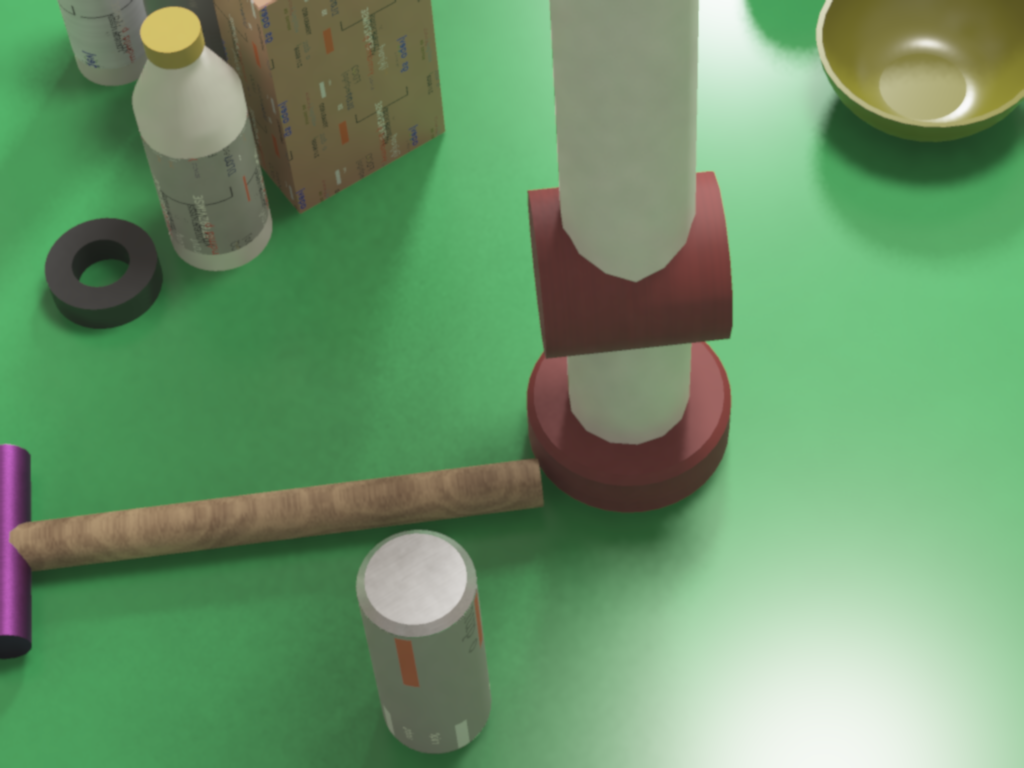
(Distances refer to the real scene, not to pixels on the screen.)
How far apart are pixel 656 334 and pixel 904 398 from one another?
20.5 cm

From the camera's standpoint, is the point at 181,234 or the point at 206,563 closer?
the point at 206,563

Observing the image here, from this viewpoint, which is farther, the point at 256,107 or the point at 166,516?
the point at 256,107

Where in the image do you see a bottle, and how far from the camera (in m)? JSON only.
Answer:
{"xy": [200, 145], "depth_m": 1.160}

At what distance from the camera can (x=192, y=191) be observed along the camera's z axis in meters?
1.191

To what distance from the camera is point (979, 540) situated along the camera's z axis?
113.9 cm

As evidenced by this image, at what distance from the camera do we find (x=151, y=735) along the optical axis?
1101mm

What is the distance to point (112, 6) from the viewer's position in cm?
127.4

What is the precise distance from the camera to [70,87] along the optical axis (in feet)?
4.356

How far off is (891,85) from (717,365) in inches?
9.39

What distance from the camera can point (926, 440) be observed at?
117.2cm

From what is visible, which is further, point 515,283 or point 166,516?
point 515,283

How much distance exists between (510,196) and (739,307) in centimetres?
14.7

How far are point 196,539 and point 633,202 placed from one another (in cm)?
30.8

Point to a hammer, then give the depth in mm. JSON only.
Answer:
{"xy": [229, 522], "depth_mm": 1137}

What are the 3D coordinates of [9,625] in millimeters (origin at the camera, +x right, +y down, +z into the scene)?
(-247, 119, 1109)

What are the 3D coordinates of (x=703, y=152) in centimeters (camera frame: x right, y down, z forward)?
(10.9, -13.1, 128.1)

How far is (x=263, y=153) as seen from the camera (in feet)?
4.162

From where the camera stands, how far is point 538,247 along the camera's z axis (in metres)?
1.021
